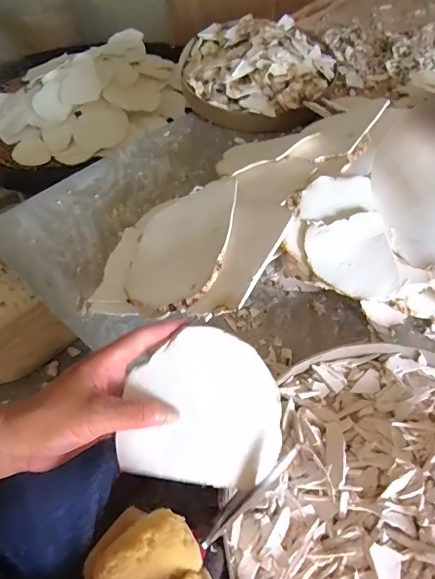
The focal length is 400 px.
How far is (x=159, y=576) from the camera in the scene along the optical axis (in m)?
0.217

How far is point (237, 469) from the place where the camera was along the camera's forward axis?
0.938ft

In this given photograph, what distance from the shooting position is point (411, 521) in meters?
0.309

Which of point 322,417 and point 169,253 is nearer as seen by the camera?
point 322,417

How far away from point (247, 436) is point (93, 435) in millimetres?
111

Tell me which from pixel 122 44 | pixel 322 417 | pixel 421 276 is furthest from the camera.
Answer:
pixel 122 44

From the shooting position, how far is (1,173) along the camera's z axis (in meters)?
1.118

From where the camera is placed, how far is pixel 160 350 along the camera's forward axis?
12.60 inches

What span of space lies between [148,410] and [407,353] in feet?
0.895

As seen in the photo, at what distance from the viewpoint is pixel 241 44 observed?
707 millimetres

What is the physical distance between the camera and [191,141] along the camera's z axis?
70.5cm

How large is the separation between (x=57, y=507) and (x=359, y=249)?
420 mm

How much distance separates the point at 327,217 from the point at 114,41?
56.98 inches

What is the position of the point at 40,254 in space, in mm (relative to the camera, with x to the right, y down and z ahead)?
(-246, -48, 551)

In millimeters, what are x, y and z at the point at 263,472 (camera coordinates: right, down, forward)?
(33, 132, 287)

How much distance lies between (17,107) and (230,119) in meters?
0.844

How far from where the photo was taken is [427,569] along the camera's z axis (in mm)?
296

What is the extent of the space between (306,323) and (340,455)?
0.167 metres

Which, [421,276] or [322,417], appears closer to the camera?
[322,417]

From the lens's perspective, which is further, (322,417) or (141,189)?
(141,189)

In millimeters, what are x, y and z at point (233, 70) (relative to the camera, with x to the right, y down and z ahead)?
(28, -379, 688)

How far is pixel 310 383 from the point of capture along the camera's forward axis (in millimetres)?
401

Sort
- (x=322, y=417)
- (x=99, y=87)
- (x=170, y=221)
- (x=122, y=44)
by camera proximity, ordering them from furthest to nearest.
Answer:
(x=122, y=44) → (x=99, y=87) → (x=170, y=221) → (x=322, y=417)
